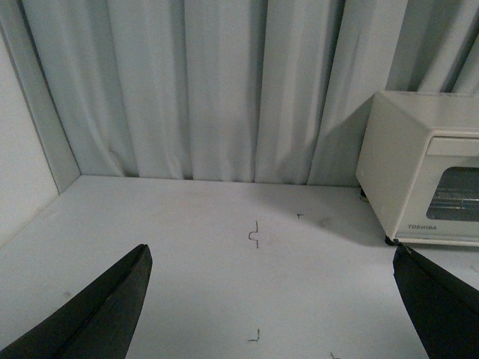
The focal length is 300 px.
Which way should I jog the tool to line it up with the oven at column 422, row 168, left or right? The oven at column 422, row 168? right.
